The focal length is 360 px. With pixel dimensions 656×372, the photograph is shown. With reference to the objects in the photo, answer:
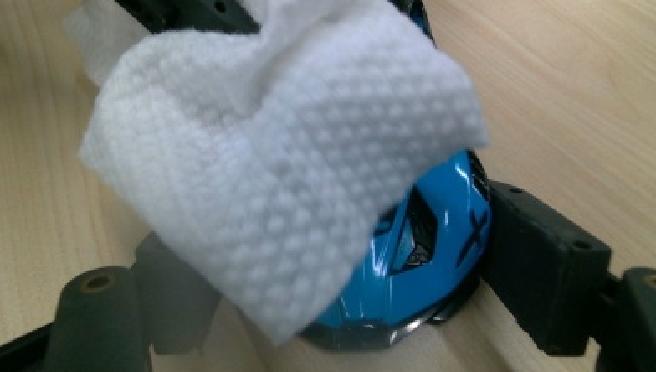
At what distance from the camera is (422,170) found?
82mm

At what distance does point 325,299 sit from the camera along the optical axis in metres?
0.074

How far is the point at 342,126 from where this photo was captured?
2.89 inches

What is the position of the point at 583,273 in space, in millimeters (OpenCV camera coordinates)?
(44, 15, 64)

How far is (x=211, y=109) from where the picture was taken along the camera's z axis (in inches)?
3.04

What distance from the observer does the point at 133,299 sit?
0.193ft

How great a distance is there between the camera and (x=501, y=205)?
0.079 meters

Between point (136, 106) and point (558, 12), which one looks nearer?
point (136, 106)

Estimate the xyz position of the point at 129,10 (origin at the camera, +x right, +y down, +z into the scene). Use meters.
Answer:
(-0.048, -0.042, 0.086)

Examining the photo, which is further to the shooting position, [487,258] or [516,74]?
[516,74]

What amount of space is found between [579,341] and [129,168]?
0.097 meters

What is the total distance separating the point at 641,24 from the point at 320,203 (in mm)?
180

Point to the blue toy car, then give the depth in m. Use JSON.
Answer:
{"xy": [419, 258], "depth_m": 0.089}

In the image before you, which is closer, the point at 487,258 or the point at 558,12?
the point at 487,258

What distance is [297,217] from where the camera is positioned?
0.072 metres

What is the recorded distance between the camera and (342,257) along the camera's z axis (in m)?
0.075

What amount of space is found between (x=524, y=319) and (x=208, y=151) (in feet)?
0.240

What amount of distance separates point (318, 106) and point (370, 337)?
5.6cm
